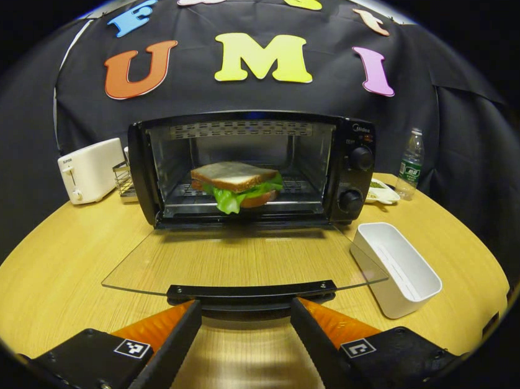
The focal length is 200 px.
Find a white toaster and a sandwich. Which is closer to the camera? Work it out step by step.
White toaster: pixel (87, 165), depth ≈ 32.8 cm
Sandwich: pixel (244, 186), depth ≈ 23.5 cm
Depths: 23.5 < 32.8
Closer to the camera: sandwich
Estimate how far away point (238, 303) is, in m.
0.143
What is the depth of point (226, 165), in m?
0.303
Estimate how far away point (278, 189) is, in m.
0.269
